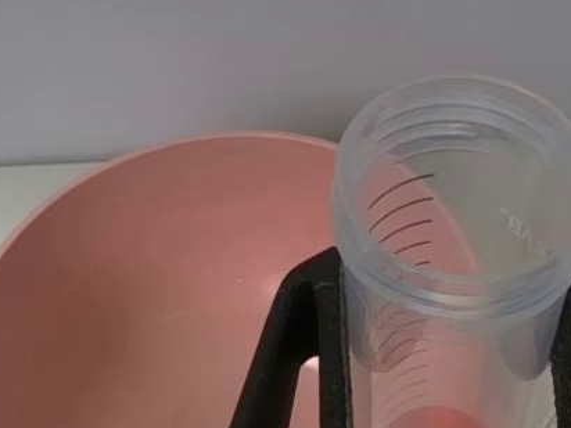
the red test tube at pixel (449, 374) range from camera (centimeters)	11.2
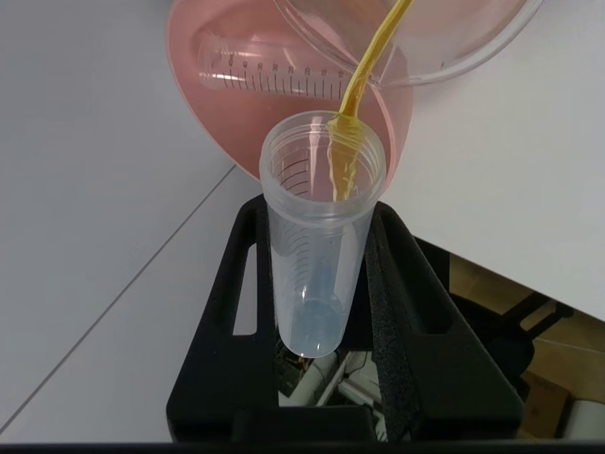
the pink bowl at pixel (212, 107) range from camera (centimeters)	27.5
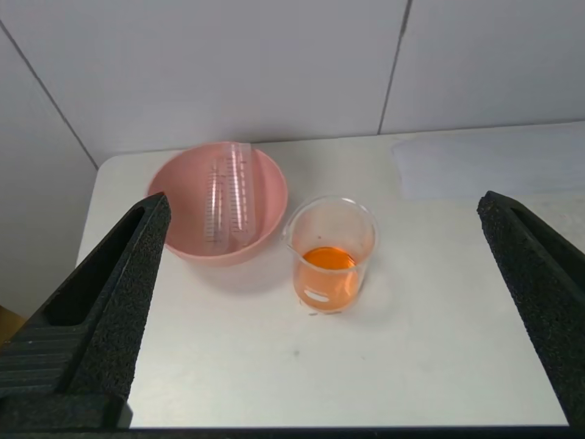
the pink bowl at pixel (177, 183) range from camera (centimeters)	45.2
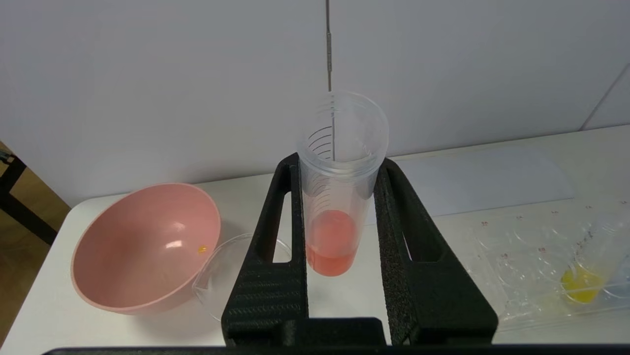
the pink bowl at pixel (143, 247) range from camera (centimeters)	38.4
